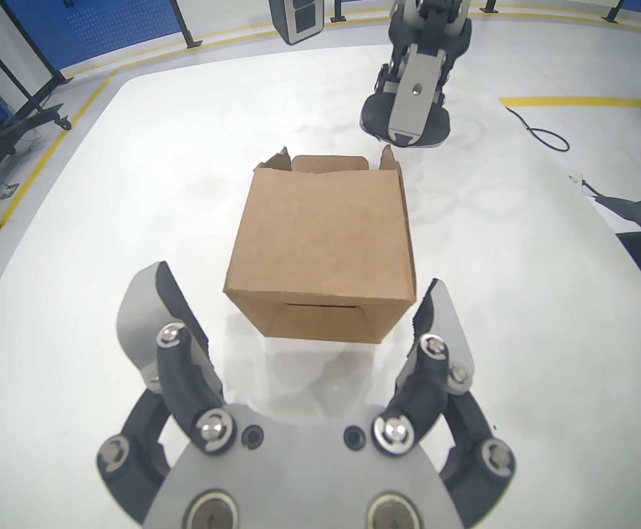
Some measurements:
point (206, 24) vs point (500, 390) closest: Point (500, 390)
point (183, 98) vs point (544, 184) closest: Point (544, 184)
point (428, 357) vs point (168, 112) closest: Point (428, 357)
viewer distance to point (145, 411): 73 mm
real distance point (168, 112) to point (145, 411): 419 mm
